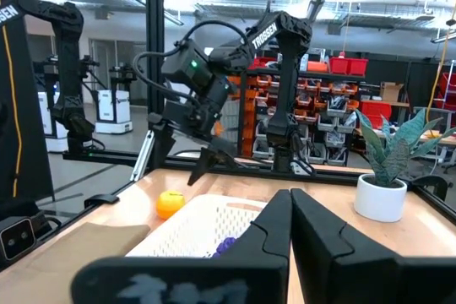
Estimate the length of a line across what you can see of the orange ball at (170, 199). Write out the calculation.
Physical size ~ 5.3 cm
Endpoints: (157, 212), (180, 192)
Size in pixels = sqrt((180 - 157)**2 + (212 - 192)**2) = 30 px
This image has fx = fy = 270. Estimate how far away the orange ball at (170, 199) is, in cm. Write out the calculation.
Distance = focal length * physical size / size in pixels = 270 * 5.3 / 30 = 47.7 cm
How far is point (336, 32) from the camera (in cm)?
461.4
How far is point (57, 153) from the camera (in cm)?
338.2
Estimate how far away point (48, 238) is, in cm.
40.5
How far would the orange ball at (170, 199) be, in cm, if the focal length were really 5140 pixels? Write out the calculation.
Distance = focal length * physical size / size in pixels = 5140 * 5.3 / 30 = 908.1 cm
